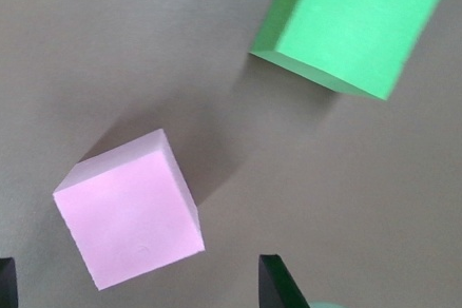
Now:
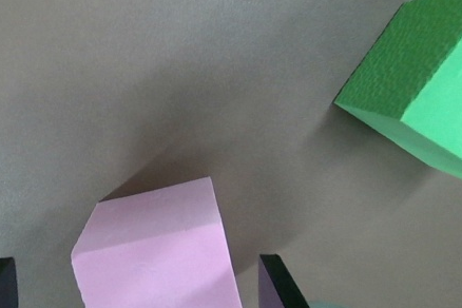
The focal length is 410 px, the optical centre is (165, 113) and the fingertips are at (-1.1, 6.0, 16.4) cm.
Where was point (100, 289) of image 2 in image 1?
[80, 216]
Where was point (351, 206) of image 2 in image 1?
[279, 133]
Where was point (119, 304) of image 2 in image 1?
[96, 225]
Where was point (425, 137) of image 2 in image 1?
[298, 60]
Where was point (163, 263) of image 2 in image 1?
[124, 188]
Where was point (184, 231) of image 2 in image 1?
[136, 160]
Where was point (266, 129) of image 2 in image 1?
[199, 82]
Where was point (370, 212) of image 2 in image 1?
[295, 137]
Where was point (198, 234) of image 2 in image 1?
[146, 161]
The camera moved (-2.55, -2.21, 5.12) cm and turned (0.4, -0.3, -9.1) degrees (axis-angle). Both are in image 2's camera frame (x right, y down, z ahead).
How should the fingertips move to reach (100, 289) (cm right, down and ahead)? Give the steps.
In image 1: (80, 216)
Lens distortion: small
Without the rotation = (80, 216) rotated by (-0.4, 0.3, 9.1) degrees = (67, 204)
Disparity in y = 204 − 289 = -85 px
Pixels from centre = 204 − 113 = 91 px
Depth = (focal length × move down − pixels from centre × move ahead) ÷ disparity = (410 × (-2.21) − 91 × 5.12) ÷ (-85) = (-906.1 − 465.92) ÷ (-85) = -1372.02 ÷ (-85) = 16.1 cm
Right of the camera = (x − centre x) × depth ÷ focal length = (100 − 165) × 16.1 ÷ 410 = -2.6 cm
Down from the camera = (y − centre y) × depth ÷ focal length = (289 − 113) × 16.1 ÷ 410 = 6.9 cm
Offset = (right, down, depth) − fingertips = (-2.6, 6.9, 16.1) − (-1.1, 6.0, 16.4) = (-1.5, 0.9, -0.3) cm
Between the fingers? yes
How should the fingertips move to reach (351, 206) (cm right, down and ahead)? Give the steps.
In image 1: (279, 133)
Lens distortion: small
Without the rotation = (279, 133) rotated by (-0.4, 0.3, 9.1) degrees = (277, 154)
Disparity in x = 277 − 351 = -74 px
Pixels from centre = 277 − 165 = 112 px
Depth = (focal length × move right − pixels from centre × move ahead) ÷ disparity = (410 × (-2.55) − 112 × 5.12) ÷ (-74) = (-1045.5 − 573.44) ÷ (-74) = -1618.94 ÷ (-74) = 21.9 cm
Right of the camera ≈ 10.1 cm
Down from the camera ≈ 5.0 cm
Offset = (right, down, depth) − fingertips = (10.1, 5.0, 21.9) − (-1.1, 6.0, 16.4) = (11.2, -1.0, 5.5) cm
Between the fingers? no
